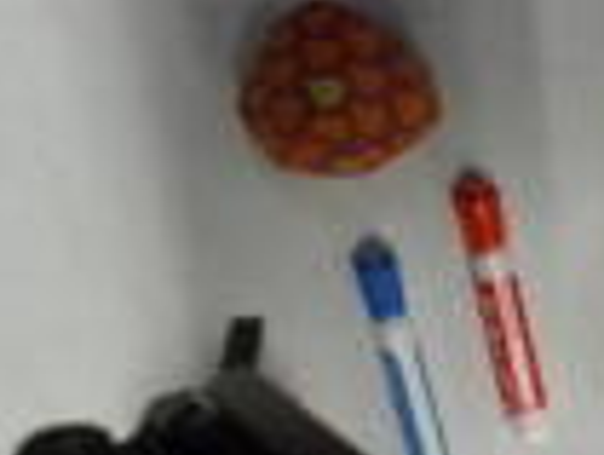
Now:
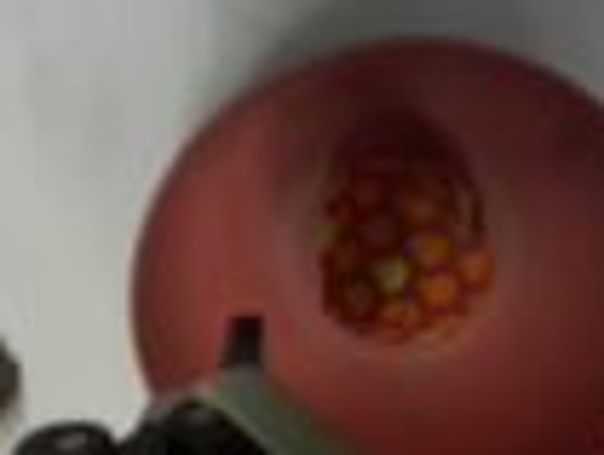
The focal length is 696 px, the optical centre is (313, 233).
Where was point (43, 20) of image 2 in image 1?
out of view
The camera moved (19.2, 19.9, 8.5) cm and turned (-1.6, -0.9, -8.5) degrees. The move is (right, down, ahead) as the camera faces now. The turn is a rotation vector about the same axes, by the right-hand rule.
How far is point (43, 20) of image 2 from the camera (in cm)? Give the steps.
Same point in image 1: out of view, so can't triangulate
Depth by eye ≈ 24.8 cm
